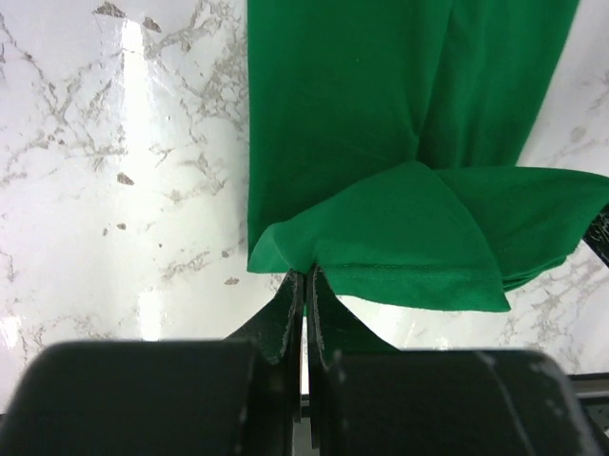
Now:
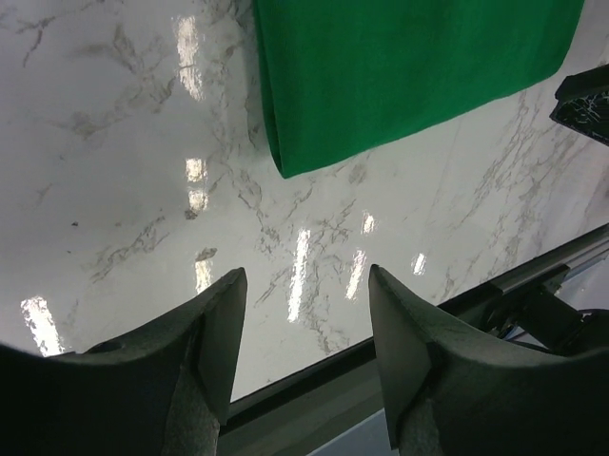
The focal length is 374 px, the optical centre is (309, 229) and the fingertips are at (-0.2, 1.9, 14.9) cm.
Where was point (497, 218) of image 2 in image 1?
[504, 320]
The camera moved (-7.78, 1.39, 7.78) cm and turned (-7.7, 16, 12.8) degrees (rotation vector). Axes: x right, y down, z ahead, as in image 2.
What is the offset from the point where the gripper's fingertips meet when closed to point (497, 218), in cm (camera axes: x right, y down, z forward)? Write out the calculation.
Same point in image 1: (504, 320)
Lens distortion: small
Without the rotation = (504, 320) rotated by (7.7, -16, -12.8) degrees = (392, 233)
Disparity in x = 392 - 497 = -105 px
Pixels from centre = 392 - 309 = 83 px
Depth = (focal length · move right - pixels from centre · move ahead) / disparity = (374 · (-7.78) - 83 · 7.78) / (-105) = (-2909.72 - 645.74) / (-105) = -3555.46 / (-105) = 33.9 cm
Right of the camera = (x - centre x) · depth / focal length = (497 - 309) · 33.9 / 374 = 17.0 cm
Down from the camera = (y - centre y) · depth / focal length = (218 - 229) · 33.9 / 374 = -1.0 cm
From the fingertips = (right, down, depth) - fingertips = (17.0, -1.0, 33.9) - (-0.2, 1.9, 14.9) = (17.2, -2.9, 19.0) cm
Between the fingers? no
